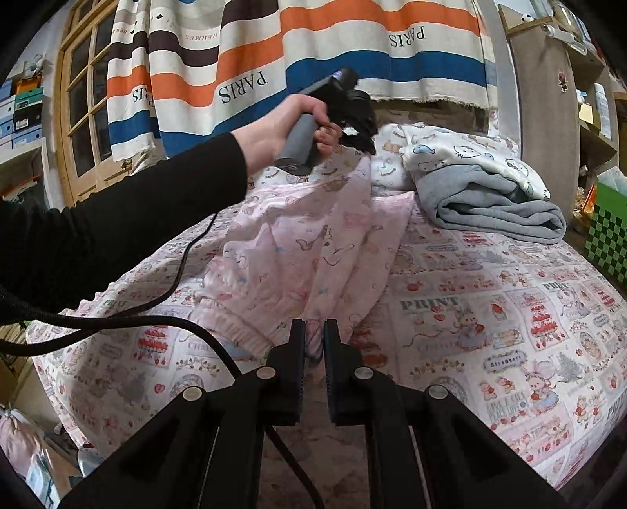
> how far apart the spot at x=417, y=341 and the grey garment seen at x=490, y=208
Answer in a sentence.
That's roughly 274 mm.
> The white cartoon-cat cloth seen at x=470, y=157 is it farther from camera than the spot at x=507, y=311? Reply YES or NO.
YES
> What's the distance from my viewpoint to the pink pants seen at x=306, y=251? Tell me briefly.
Around 237 mm.
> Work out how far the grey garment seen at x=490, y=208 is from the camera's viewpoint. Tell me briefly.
Depth: 287 mm.
